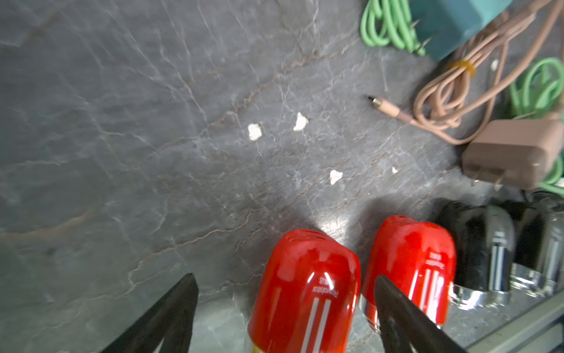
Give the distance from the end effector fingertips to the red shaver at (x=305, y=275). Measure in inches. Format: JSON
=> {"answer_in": 0.4}
